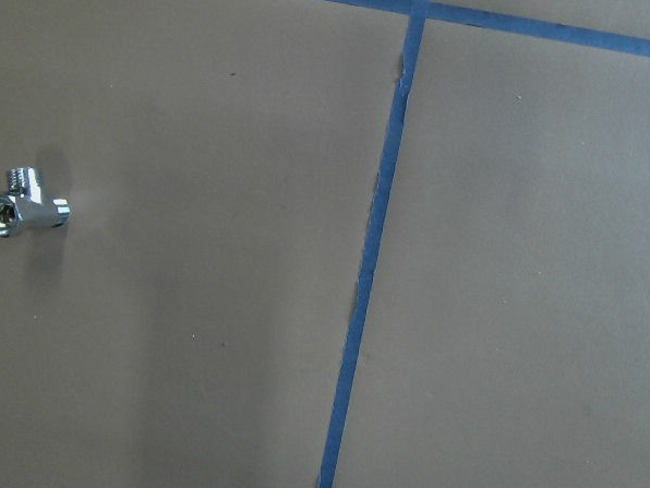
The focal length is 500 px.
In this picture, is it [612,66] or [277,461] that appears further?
[277,461]

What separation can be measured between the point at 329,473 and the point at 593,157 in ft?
0.88

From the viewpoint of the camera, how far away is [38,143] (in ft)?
1.09

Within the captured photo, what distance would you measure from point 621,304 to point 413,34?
0.22m

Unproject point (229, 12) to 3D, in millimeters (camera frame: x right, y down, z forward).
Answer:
(-61, -148, 319)

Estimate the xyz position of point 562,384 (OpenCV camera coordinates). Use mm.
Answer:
(155, 92, 331)

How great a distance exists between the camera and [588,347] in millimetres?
328

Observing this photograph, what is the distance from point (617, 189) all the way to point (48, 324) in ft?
1.26

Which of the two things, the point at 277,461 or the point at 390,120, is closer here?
the point at 390,120

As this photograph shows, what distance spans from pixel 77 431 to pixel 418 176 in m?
0.29

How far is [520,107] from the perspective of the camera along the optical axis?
316 mm

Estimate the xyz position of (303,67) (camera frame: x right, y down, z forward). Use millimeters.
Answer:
(-14, -113, 320)

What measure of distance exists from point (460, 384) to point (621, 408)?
0.345 ft

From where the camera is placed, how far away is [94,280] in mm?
339

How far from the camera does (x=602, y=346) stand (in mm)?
328

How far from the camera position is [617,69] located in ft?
1.02

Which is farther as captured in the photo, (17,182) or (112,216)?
(112,216)

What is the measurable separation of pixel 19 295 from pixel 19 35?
173 millimetres

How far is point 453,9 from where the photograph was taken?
312 millimetres

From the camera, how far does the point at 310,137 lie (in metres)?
0.32

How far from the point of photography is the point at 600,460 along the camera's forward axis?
334 mm
